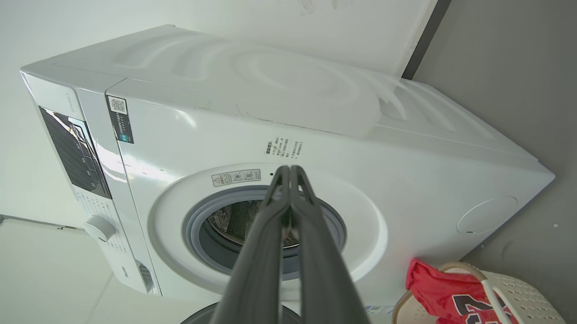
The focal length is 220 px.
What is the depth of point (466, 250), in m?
0.484
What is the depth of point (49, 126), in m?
0.307
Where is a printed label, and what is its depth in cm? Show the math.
Location: (245, 176)
Endpoints: (212, 180), (260, 174)
Apparent span = √((260 - 212)² + (180 - 174)²) = 48 px
Actual span ≈ 8.2 cm
Depth = focal length × actual span / apparent span = 220 × 8.2 / 48 = 37.6 cm
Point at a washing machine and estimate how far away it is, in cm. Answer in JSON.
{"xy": [179, 109], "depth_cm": 27.6}
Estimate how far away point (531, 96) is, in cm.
43.6
